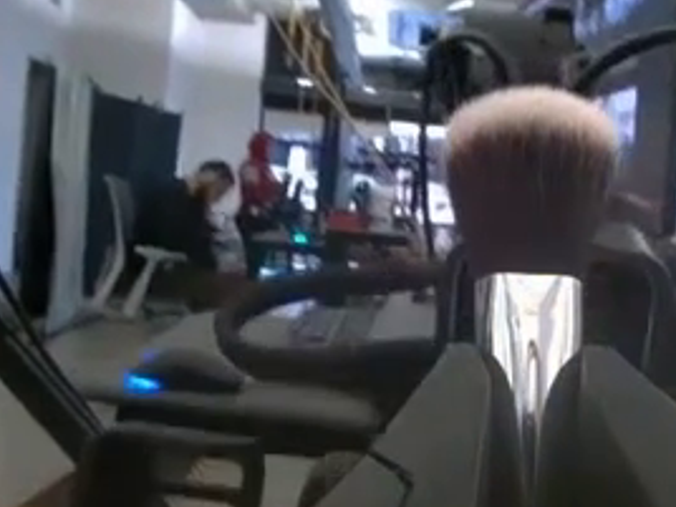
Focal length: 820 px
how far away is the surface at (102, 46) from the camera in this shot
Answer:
17.6 feet
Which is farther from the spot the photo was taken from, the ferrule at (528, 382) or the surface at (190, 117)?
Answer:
The surface at (190, 117)
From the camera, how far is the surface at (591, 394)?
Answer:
0.3 feet
